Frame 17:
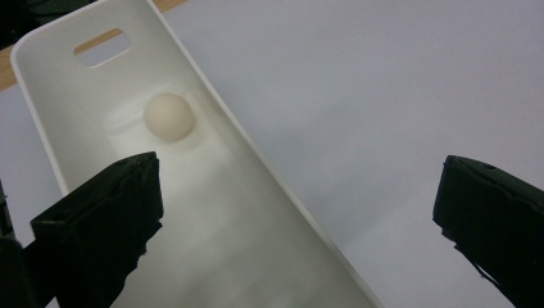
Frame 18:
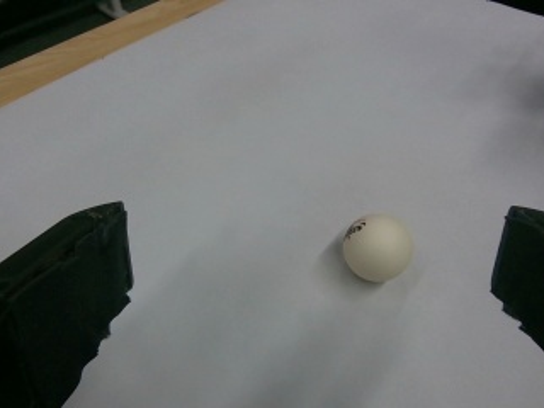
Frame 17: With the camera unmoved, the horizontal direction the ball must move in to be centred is right.
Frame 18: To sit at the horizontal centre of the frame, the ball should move left.
